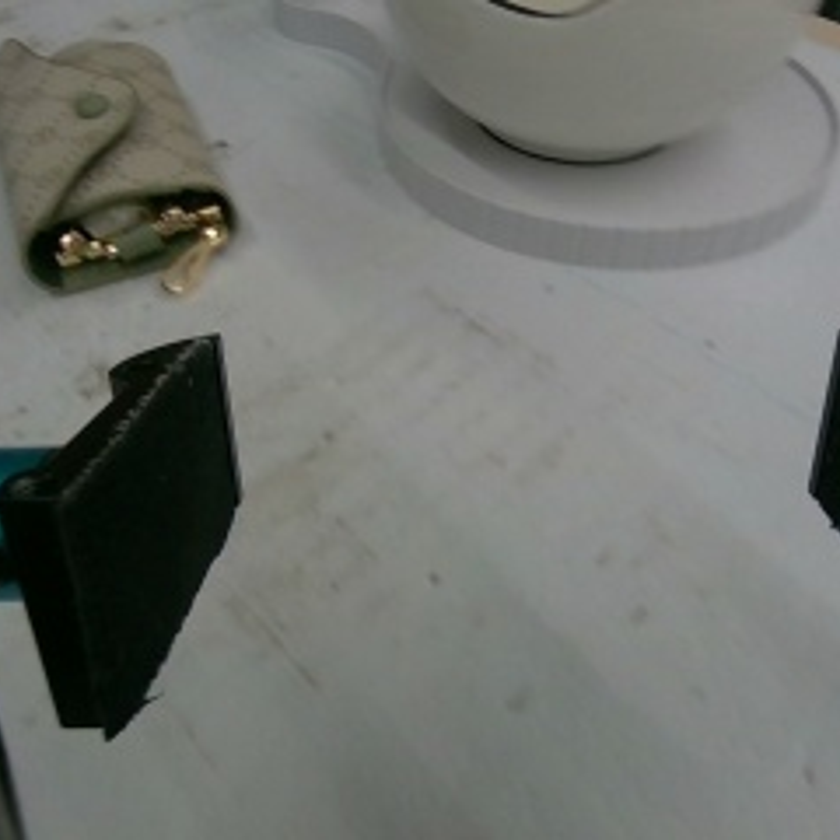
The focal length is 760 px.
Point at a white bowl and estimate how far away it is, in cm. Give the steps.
Pixel: (593, 78)
Edges: (428, 80), (764, 80)
Size in pixels = 764 - 428 = 336 px
True size ~ 9.7 cm
Depth = focal length * true size / size in pixels = 760 * 9.7 / 336 = 21.9 cm
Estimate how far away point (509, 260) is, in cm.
23.7
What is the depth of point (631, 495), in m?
0.181
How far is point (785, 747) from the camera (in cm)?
14.4
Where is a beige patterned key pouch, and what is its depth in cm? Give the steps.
Pixel: (124, 211)
Edges: (9, 187), (204, 142)
Size in pixels = sqrt((204 - 9)**2 + (187 - 142)**2) = 200 px
True size ~ 5.8 cm
Depth = focal length * true size / size in pixels = 760 * 5.8 / 200 = 22.0 cm
